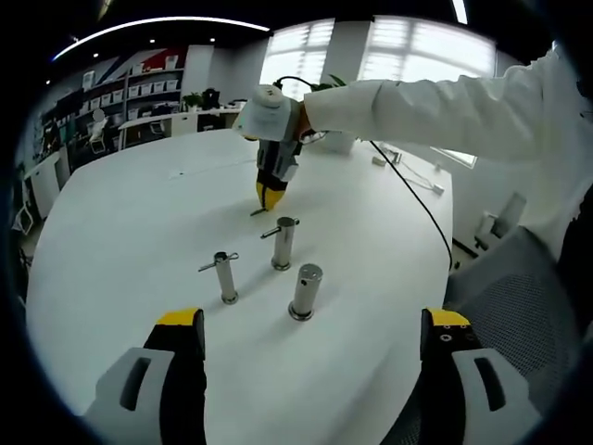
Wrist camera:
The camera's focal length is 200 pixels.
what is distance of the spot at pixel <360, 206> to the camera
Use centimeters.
Somewhere near 42.6 centimeters.

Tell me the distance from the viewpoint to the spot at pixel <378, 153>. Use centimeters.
Maybe 111.8 centimeters.

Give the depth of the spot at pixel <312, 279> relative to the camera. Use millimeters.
I'd estimate 153 millimeters.

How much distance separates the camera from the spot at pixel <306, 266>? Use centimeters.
Approximately 16.3 centimeters.

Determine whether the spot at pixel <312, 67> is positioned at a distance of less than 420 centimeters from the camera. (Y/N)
Y

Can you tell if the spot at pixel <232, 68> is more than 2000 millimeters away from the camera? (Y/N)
Y

